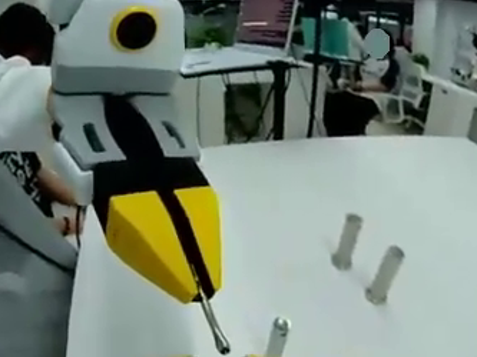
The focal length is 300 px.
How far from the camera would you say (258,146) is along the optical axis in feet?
2.14

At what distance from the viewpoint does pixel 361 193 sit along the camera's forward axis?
0.49m

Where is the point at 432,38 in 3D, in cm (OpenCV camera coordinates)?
(348.5, -262.4, 417.6)

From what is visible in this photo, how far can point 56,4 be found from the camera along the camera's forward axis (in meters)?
0.13

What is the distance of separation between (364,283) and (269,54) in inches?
23.42

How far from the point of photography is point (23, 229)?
0.27 meters

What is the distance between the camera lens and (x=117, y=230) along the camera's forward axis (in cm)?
10.9

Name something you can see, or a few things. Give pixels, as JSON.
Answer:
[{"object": "cotter pin", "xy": [214, 324]}]

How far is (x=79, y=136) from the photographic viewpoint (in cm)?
12.9

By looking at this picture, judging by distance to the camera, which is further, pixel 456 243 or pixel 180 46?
pixel 456 243

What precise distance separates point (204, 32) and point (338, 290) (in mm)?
3390

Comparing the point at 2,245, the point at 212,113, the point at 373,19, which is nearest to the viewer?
the point at 2,245

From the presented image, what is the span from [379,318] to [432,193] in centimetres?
35.5

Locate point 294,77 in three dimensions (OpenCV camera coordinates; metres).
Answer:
(0.404, -0.721, 2.064)

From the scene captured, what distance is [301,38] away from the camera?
203.1 cm

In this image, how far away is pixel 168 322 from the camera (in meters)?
0.26

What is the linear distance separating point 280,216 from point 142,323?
240 millimetres

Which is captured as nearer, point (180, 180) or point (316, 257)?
point (180, 180)
